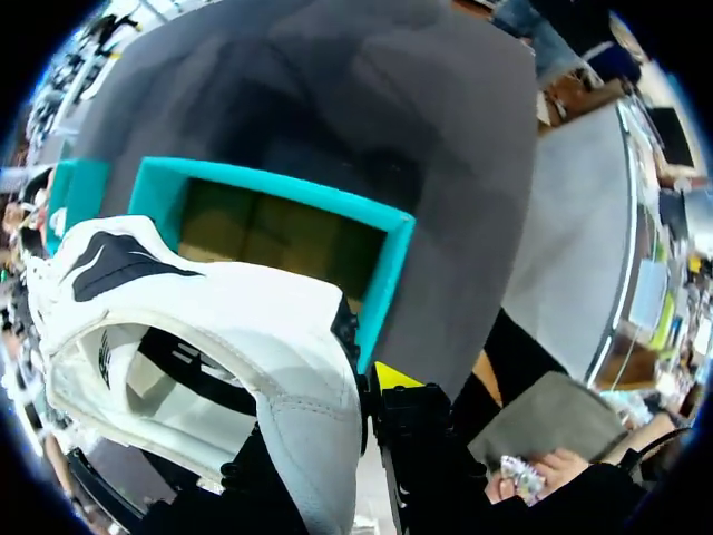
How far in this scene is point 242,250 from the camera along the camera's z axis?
1.145 feet

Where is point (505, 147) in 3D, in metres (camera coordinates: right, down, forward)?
(0.274, -0.228, 0.321)

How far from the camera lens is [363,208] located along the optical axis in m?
0.225

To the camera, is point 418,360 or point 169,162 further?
point 418,360

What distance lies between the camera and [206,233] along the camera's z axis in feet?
1.132

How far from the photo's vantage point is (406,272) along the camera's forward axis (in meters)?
0.357

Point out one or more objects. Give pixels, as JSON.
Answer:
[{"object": "shoe", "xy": [213, 323]}, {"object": "shoebox", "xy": [384, 269]}]

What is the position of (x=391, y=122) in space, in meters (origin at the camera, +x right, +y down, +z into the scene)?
(0.059, -0.243, 0.322)

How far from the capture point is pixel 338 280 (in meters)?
0.355

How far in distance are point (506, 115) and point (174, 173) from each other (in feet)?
1.985

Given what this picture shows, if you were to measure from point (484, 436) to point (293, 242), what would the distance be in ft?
1.881

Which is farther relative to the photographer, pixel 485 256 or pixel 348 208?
pixel 485 256

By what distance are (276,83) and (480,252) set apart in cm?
47.3

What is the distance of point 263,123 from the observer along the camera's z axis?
12.75 inches

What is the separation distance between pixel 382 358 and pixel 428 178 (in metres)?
0.301

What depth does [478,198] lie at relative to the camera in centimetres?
33.7

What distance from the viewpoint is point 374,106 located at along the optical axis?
12.52 inches

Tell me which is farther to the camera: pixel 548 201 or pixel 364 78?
pixel 548 201
